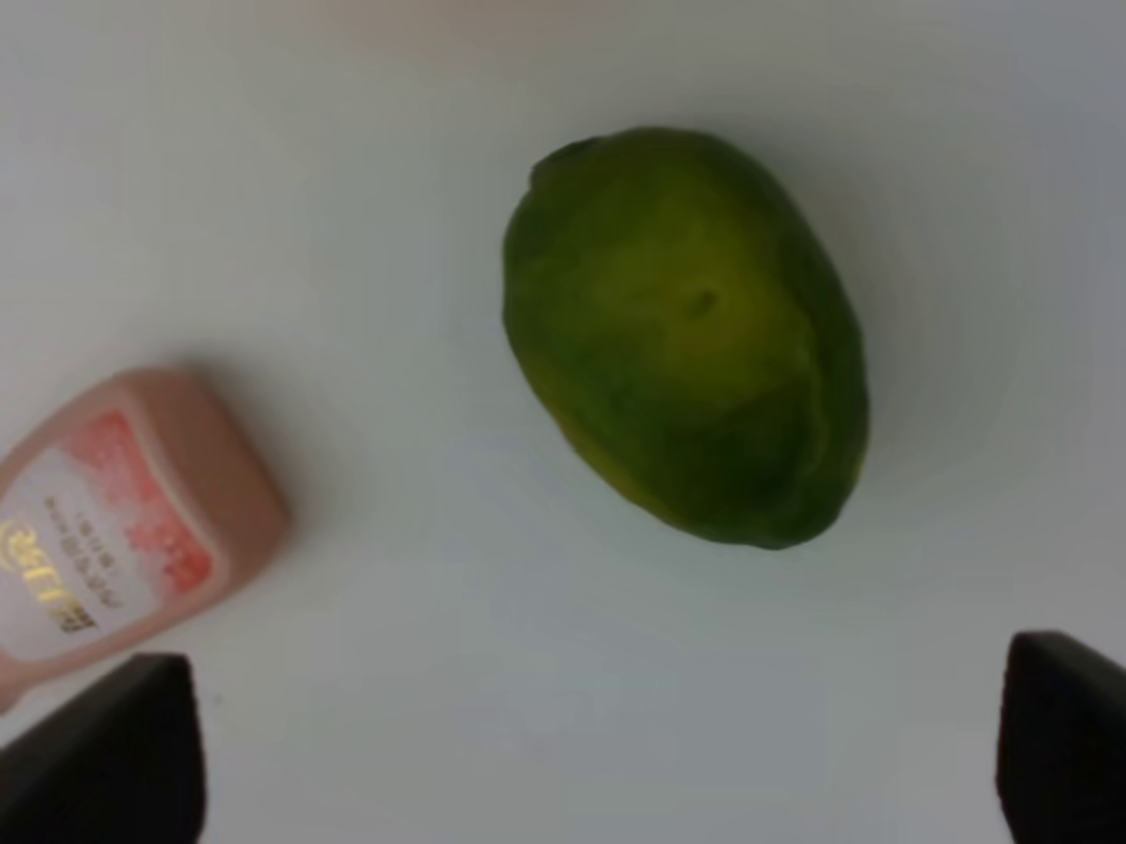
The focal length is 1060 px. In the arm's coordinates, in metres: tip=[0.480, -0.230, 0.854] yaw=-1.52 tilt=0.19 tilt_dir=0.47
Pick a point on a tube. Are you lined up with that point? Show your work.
Tube: pixel (124, 530)
Going straight down, the gripper lands at: (618, 498)
Offset right in the picture: about -0.108 m
Offset up in the picture: about -0.015 m
Picture right, in the arm's axes = (cos(yaw), sin(yaw)) = (cos(-1.52), sin(-1.52)) = (0.051, -0.999)
Picture up, in the arm's axes = (-sin(yaw), cos(yaw)) = (0.999, 0.051)
Move = offset right * picture right + offset up * picture up = -0.108 * (0.051, -0.999) + (-0.015) * (0.999, 0.051) = (-0.020, 0.107) m
Target = tip + move = (0.480, -0.230) + (-0.020, 0.107) = (0.460, -0.123) m
Distance to move = sqrt((-0.020)^2 + 0.107^2) = 0.109 m
Lined up (within 0.02 m)? 0.109 >= 0.02, so no
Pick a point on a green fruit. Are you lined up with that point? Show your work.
Green fruit: pixel (687, 336)
Going straight down, the gripper lands at: (618, 498)
Offset right in the picture: about 0.012 m
Offset up in the picture: about 0.031 m
Picture right, in the arm's axes = (cos(yaw), sin(yaw)) = (cos(-1.52), sin(-1.52)) = (0.051, -0.999)
Picture up, in the arm's axes = (-sin(yaw), cos(yaw)) = (0.999, 0.051)
Move = offset right * picture right + offset up * picture up = 0.012 * (0.051, -0.999) + 0.031 * (0.999, 0.051) = (0.032, -0.010) m
Target = tip + move = (0.480, -0.230) + (0.032, -0.010) = (0.512, -0.240) m
Distance to move = sqrt(0.032^2 + (-0.010)^2) = 0.034 m
Lined up (within 0.02 m)? 0.034 >= 0.02, so no
